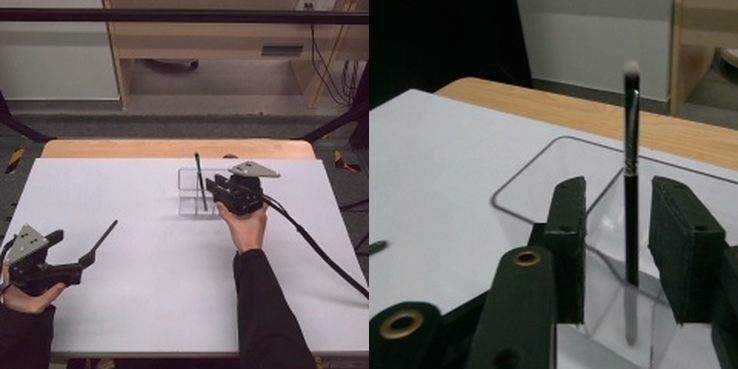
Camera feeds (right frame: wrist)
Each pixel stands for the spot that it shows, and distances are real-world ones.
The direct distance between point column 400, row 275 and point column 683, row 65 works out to 138.7 centimetres.
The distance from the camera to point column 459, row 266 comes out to 26.3 centimetres.
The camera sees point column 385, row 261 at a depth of 28.0 centimetres.
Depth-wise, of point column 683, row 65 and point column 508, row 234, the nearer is point column 508, row 234.
